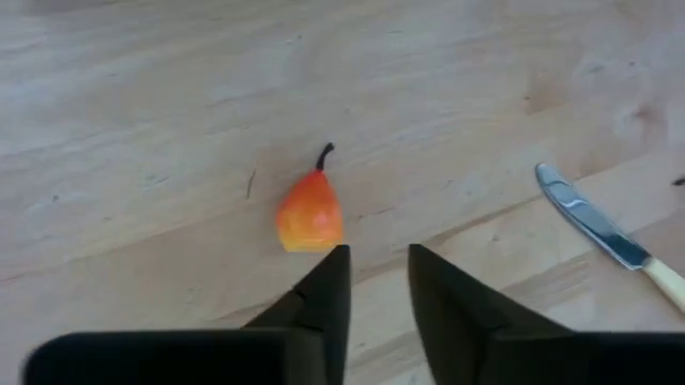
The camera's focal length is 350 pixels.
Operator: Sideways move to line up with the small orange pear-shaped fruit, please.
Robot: 2.4 centimeters left.
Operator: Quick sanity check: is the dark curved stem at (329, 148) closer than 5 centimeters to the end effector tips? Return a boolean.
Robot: False
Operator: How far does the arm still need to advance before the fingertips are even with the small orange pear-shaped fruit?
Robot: 3.5 centimeters.
